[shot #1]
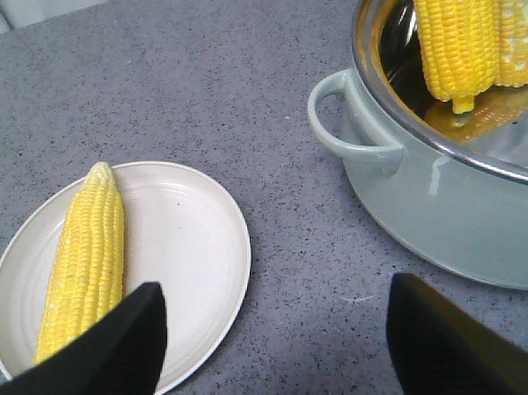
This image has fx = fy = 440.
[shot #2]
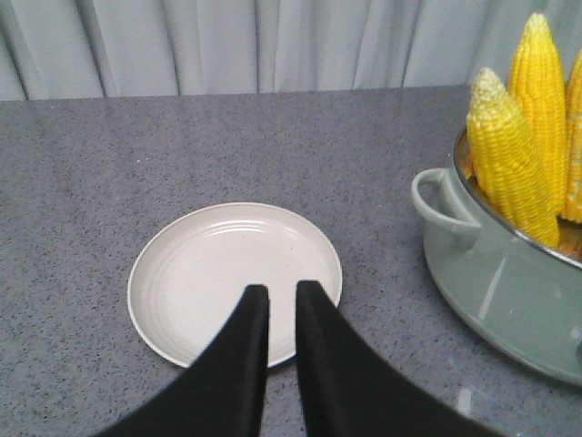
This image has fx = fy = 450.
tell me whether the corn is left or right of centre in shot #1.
Left
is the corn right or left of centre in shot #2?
Right
